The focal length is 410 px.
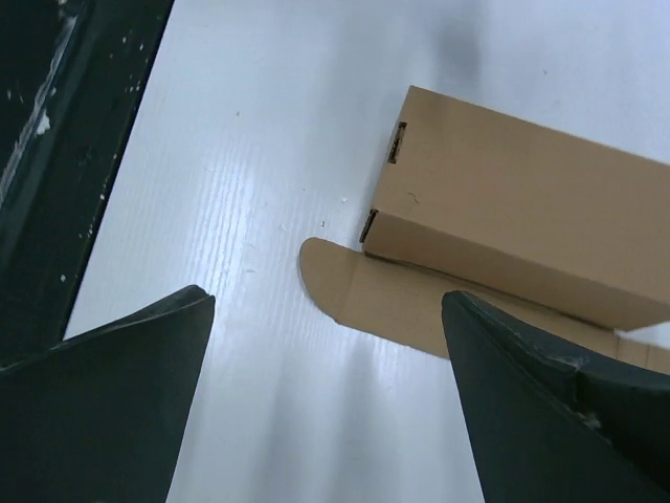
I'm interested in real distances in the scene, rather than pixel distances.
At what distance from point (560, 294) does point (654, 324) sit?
5.5 centimetres

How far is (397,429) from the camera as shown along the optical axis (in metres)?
0.248

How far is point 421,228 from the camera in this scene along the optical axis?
23.3 cm

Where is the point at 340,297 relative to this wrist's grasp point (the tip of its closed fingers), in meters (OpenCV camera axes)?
(0.007, 0.014, 0.116)

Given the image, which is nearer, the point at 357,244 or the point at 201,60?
the point at 357,244

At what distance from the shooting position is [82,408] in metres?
0.075

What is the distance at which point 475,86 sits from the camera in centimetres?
31.2

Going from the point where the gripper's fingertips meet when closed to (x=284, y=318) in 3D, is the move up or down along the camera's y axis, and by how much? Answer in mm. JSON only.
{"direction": "down", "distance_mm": 27}

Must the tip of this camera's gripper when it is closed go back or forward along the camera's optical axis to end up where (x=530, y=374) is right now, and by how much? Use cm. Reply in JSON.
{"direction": "back", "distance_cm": 6.4}

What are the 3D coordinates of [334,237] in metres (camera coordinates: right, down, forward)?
(0.001, -0.005, 0.277)

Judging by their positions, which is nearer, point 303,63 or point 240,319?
point 240,319

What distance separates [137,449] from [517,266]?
0.208 metres

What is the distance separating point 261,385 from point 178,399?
5.31 inches

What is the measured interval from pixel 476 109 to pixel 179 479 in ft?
0.906

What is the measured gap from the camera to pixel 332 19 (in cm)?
32.4

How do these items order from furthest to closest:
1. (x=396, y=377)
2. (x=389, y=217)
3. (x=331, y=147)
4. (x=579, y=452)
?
(x=331, y=147), (x=396, y=377), (x=389, y=217), (x=579, y=452)

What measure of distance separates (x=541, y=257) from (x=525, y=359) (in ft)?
0.520

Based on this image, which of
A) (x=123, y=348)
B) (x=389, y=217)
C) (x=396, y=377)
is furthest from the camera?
(x=396, y=377)

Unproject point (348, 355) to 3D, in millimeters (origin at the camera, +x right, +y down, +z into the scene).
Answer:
(9, 68, 257)

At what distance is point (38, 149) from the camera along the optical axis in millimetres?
281

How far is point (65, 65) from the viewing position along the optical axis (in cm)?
30.1

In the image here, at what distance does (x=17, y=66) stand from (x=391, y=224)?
28.9cm

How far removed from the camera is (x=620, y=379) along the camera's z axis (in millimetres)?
67

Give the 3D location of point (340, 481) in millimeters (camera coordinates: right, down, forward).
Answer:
(4, 137, 239)

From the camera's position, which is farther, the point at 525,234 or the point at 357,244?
the point at 357,244

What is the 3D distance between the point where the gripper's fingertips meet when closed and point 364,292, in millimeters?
121

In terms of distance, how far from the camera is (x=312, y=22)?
0.322m
